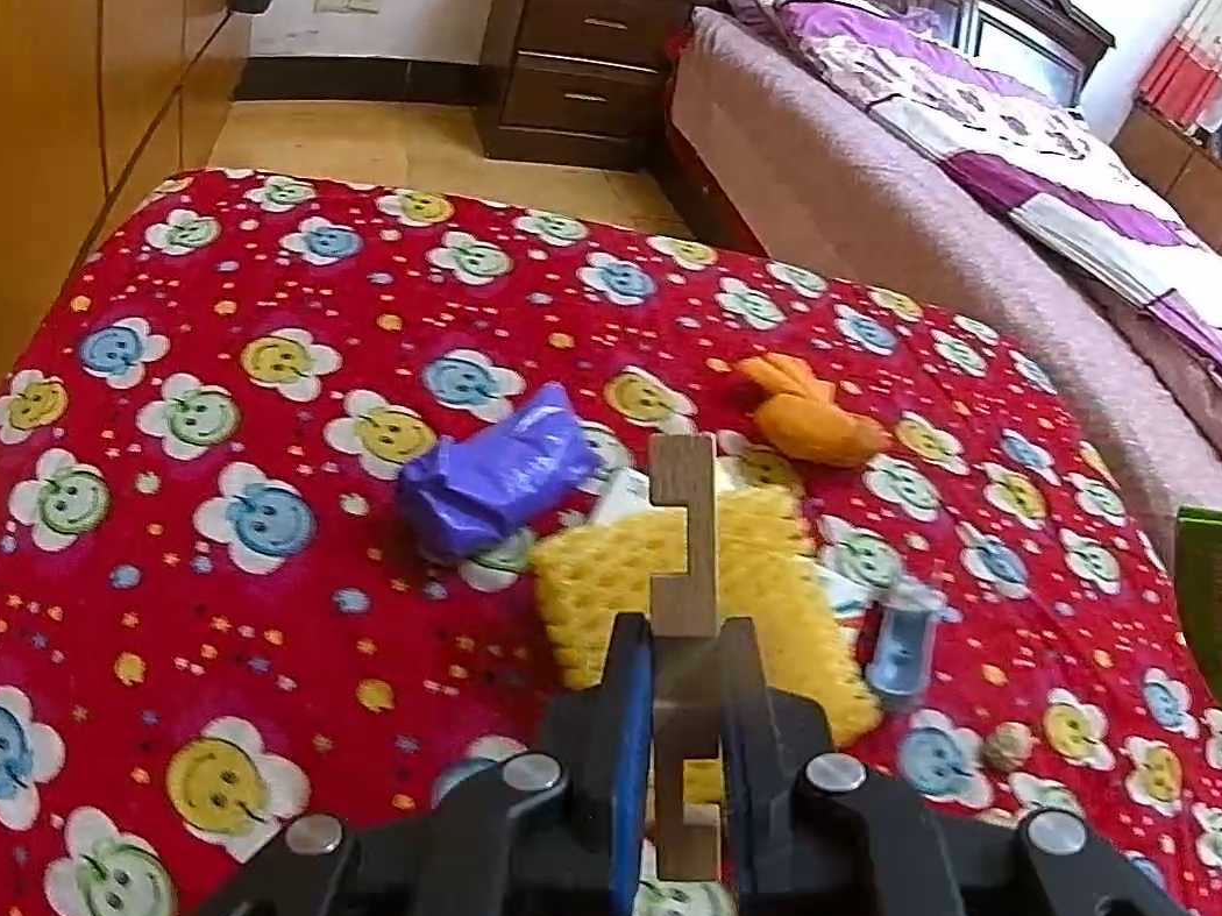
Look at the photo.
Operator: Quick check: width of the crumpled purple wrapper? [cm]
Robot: 3.2 cm wide.
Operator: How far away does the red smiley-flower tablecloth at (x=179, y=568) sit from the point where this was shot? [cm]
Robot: Close to 17.0 cm.
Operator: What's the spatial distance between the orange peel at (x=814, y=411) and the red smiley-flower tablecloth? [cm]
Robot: Roughly 23.5 cm.
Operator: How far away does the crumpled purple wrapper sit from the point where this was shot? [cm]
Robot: I'd say 21.1 cm.
